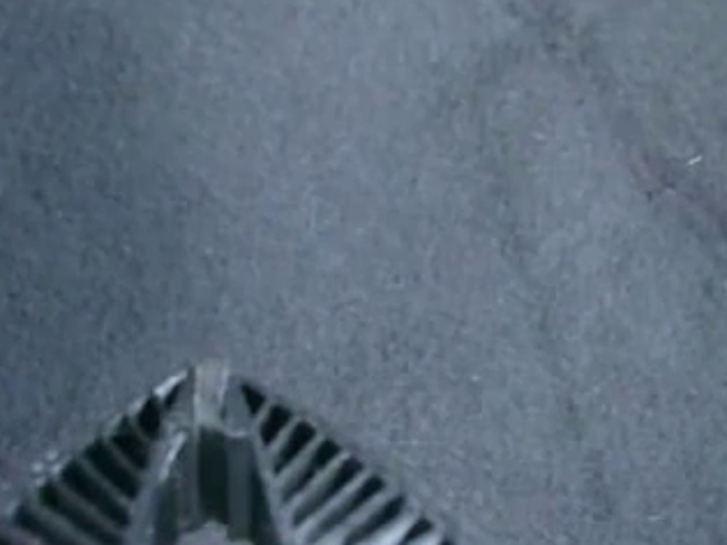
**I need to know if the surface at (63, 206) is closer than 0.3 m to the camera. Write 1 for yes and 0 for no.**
1

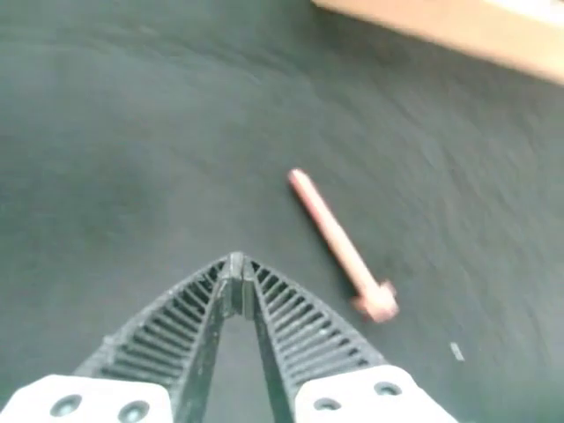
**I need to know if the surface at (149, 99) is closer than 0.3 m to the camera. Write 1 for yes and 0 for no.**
1

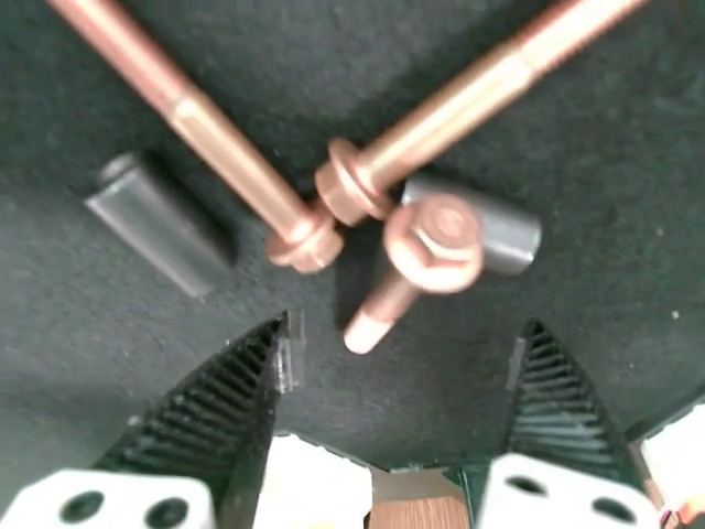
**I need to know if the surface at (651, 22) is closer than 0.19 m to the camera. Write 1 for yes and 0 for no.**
1

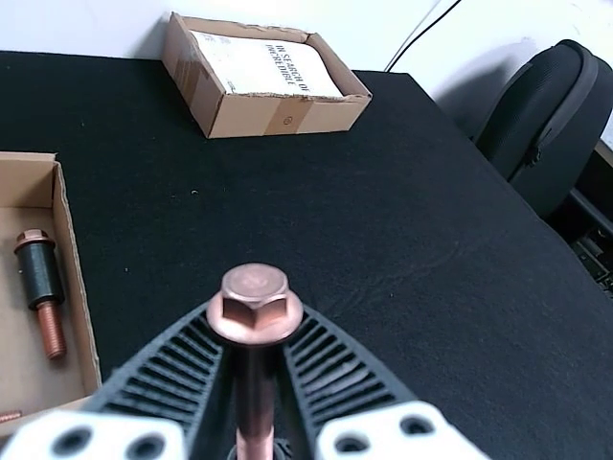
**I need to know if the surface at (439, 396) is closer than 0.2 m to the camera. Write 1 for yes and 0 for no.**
0

